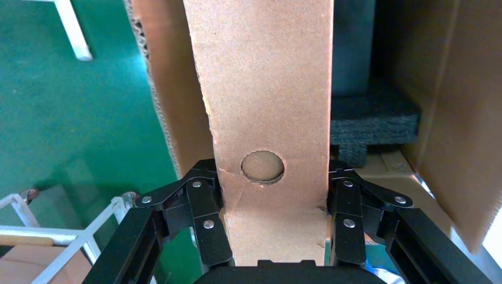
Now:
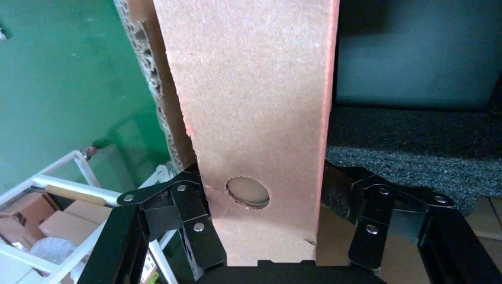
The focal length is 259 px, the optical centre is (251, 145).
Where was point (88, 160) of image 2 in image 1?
[29, 203]
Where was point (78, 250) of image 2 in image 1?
out of view
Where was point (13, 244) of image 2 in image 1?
out of view
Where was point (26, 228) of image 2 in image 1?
out of view
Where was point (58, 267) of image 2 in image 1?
out of view
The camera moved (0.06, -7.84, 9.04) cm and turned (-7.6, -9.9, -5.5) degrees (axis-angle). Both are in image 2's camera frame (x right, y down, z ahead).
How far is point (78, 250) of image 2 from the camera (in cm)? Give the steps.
Match in image 1: out of view, so can't triangulate
Depth ≈ 100.4 cm
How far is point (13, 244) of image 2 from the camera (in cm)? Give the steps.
Match in image 1: out of view, so can't triangulate
Depth ≈ 123.3 cm
